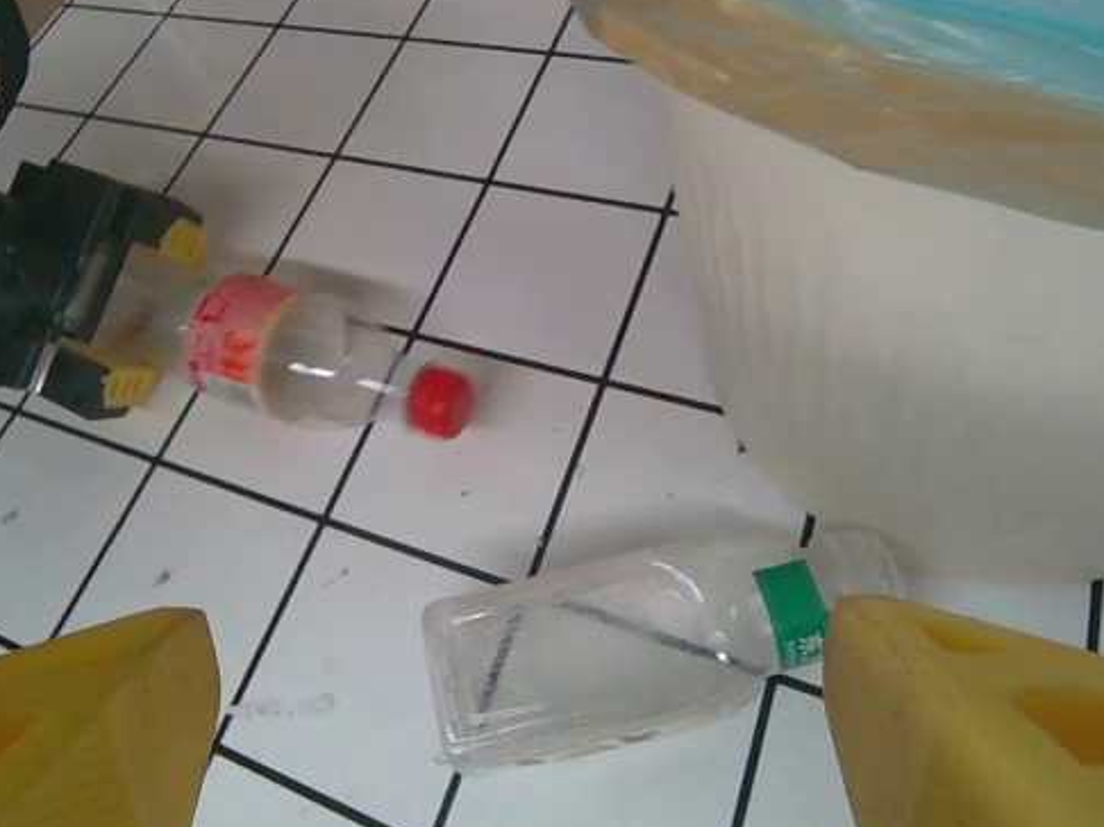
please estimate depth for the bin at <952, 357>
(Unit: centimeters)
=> 19.8 centimeters
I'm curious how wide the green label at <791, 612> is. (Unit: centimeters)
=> 1.8 centimeters
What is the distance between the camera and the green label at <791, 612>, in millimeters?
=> 298 millimeters
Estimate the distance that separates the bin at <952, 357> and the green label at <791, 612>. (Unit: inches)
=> 5.3 inches
